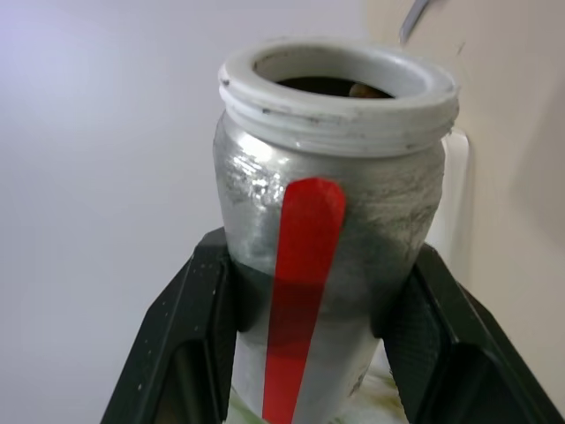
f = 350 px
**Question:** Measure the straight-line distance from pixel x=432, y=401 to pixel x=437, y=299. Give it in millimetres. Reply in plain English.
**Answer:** As the crow flies, pixel x=432, y=401 to pixel x=437, y=299 is 20 mm.

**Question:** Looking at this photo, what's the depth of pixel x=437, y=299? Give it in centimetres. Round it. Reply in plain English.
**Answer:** Pixel x=437, y=299 lies at roughly 6 cm from the camera.

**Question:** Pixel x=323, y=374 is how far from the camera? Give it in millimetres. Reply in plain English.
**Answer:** The z-distance from the camera to pixel x=323, y=374 is 85 mm.

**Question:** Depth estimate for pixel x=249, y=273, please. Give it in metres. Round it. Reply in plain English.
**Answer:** From the lens, pixel x=249, y=273 is about 0.07 m away.

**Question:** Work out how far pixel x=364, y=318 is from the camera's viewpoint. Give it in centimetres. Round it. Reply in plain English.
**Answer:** Along the camera's viewing axis, pixel x=364, y=318 is 7 cm out.

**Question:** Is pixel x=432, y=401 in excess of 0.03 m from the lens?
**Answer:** yep

